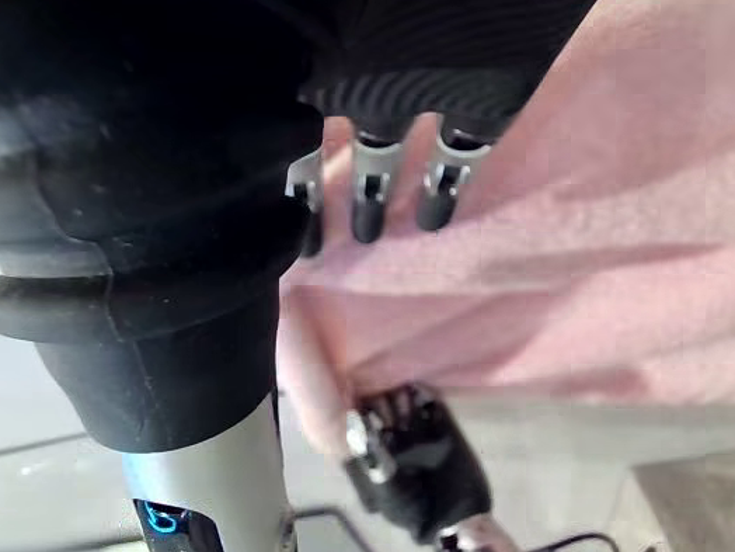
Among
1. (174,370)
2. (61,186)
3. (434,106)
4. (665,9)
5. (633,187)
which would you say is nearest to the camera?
(61,186)

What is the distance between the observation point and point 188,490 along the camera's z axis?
85mm

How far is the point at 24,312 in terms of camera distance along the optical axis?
0.06 meters

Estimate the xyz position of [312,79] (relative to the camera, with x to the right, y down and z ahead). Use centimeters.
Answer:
(-0.9, -3.1, 6.6)

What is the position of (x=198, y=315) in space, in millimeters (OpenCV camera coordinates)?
(-25, 6, 61)

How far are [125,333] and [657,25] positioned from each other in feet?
0.78

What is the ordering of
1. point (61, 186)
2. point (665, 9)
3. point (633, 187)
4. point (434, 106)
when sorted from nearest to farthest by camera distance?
point (61, 186), point (434, 106), point (665, 9), point (633, 187)

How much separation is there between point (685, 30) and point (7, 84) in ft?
0.81

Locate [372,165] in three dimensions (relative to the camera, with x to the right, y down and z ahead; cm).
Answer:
(0.2, -4.1, 15.7)

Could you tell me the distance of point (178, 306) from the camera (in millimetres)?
59

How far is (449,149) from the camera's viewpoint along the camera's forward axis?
14.3 centimetres

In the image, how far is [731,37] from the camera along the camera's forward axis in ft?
0.64

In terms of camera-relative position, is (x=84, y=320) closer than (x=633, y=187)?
Yes

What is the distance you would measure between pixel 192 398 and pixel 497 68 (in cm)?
8.3

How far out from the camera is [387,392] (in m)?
0.35

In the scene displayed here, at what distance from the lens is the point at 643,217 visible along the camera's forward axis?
0.837 ft

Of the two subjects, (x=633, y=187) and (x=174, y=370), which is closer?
(x=174, y=370)

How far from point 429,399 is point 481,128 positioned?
0.887ft

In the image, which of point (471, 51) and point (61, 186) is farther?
point (471, 51)

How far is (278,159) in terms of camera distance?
0.06m

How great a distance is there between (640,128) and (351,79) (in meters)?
0.20

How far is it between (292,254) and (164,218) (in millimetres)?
22

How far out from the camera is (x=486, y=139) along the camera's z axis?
0.418 feet
